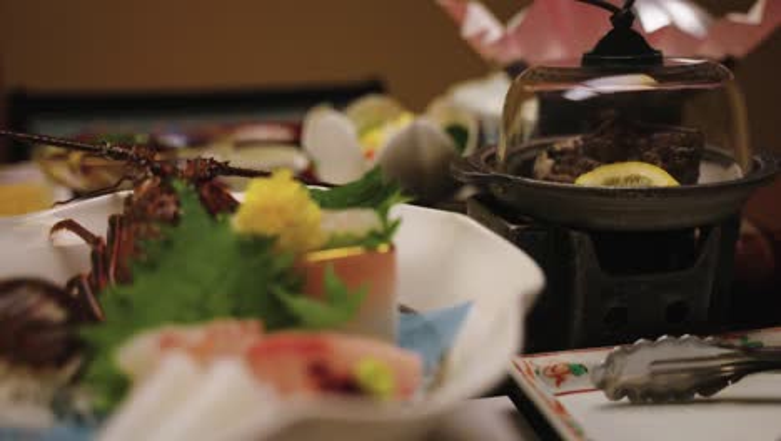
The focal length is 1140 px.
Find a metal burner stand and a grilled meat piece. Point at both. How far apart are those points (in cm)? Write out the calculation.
Metal burner stand: pixel (621, 279), depth ≈ 57.5 cm
Grilled meat piece: pixel (623, 149), depth ≈ 61.4 cm
Gap across the image ≈ 6.8 cm
Depth gap = 61.4 - 57.5 = 3.9 cm
Distance = sqrt(gap across the image^2 + depth gap^2) = sqrt(6.8^2 + 3.9^2) = 7.8 cm
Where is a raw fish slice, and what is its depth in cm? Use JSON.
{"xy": [329, 363], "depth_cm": 40.7}
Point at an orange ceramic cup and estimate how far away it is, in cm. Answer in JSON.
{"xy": [357, 278], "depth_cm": 48.3}
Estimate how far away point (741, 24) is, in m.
0.706
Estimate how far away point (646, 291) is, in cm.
57.8
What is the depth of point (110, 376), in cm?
42.7
